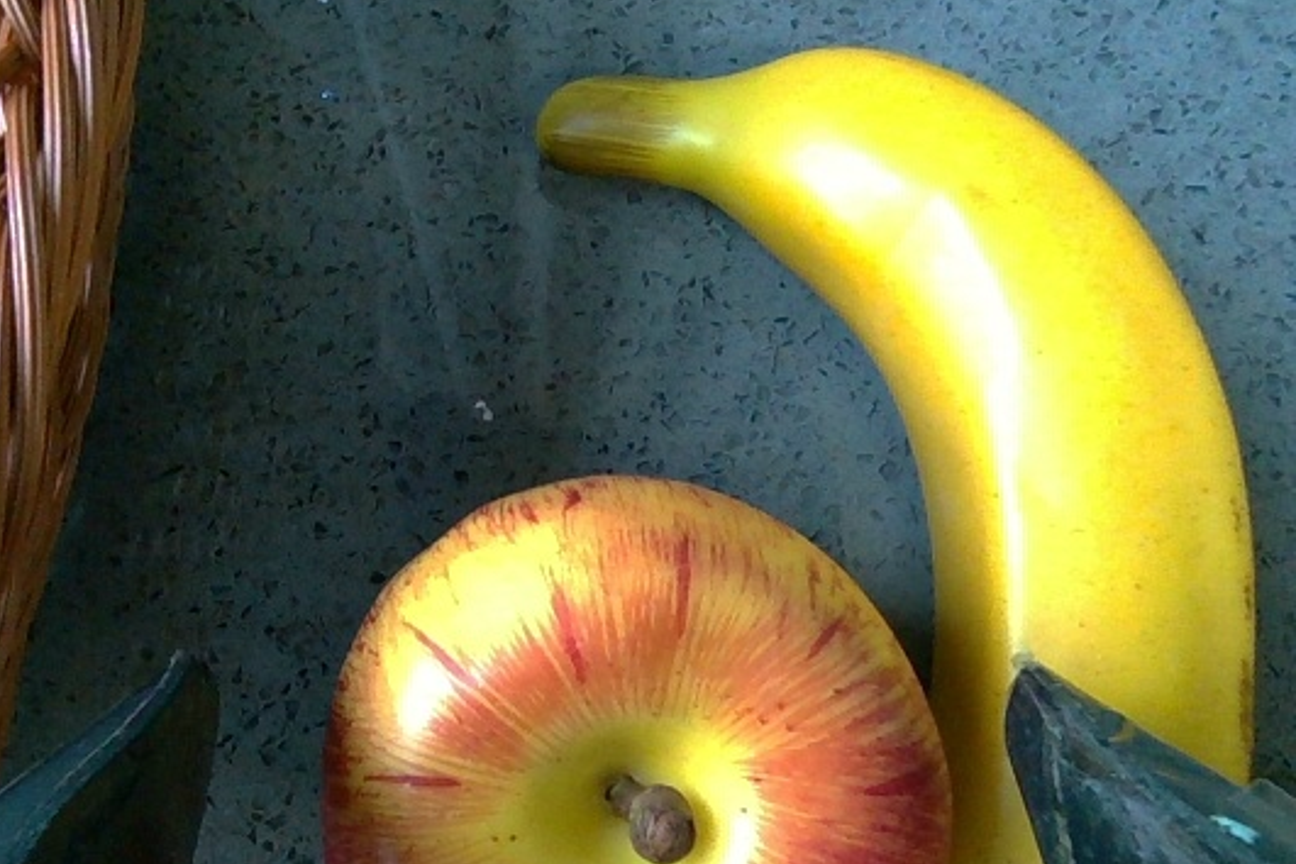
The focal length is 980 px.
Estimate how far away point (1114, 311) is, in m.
0.125
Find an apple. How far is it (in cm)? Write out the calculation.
Location: (638, 777)
Opposite edges: (325, 767), (945, 767)
Apparent span = 945 − 325 = 620 px
Actual span ≈ 6.4 cm
Distance = focal length × actual span ÷ apparent span = 980 × 6.4 ÷ 620 = 10.1 cm
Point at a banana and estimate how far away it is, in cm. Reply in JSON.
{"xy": [1021, 316], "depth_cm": 12.7}
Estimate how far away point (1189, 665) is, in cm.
11.7
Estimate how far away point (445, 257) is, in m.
0.172
